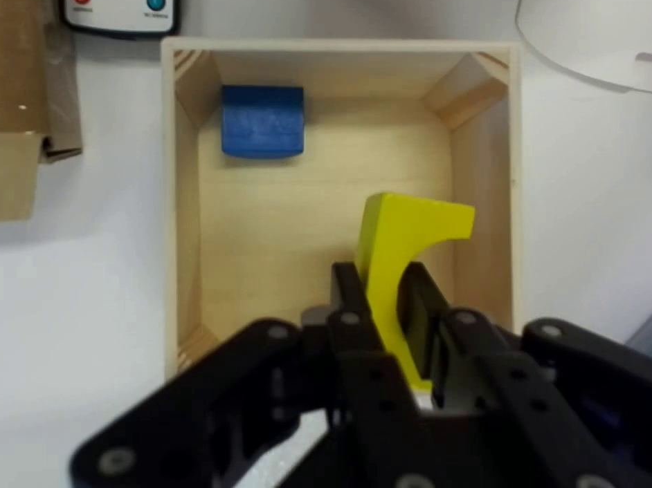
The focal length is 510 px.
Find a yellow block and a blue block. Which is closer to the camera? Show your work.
Yellow block: pixel (387, 256), depth ≈ 16.0 cm
Blue block: pixel (263, 122), depth ≈ 22.1 cm
Comparison: 16.0 < 22.1
Closer to the camera: yellow block
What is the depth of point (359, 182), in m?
0.243
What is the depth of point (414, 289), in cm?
14.8
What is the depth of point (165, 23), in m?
0.216
